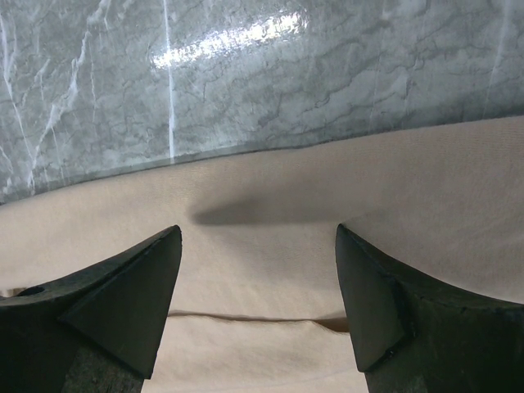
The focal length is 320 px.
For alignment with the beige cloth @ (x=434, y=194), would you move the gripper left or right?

It's right for the beige cloth @ (x=434, y=194).

